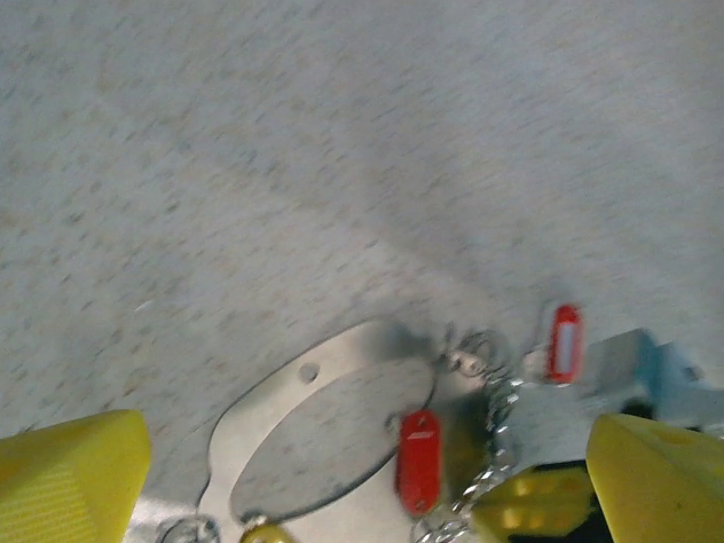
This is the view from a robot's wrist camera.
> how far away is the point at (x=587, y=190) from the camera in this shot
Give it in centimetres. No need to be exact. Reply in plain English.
In this image, the depth of the point at (x=587, y=190) is roughly 29 centimetres.
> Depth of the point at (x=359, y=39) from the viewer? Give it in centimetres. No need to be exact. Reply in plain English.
Along the camera's viewing axis, the point at (x=359, y=39) is 22 centimetres out.
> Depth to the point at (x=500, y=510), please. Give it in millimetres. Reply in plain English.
The camera is separated from the point at (x=500, y=510) by 213 millimetres.
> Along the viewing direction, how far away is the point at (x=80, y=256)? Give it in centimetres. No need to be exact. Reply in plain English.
From the lens, the point at (x=80, y=256) is about 17 centimetres away.
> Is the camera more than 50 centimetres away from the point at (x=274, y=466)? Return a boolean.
false
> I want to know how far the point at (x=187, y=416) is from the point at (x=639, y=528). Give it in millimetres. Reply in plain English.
As the crow flies, the point at (x=187, y=416) to the point at (x=639, y=528) is 163 millimetres.
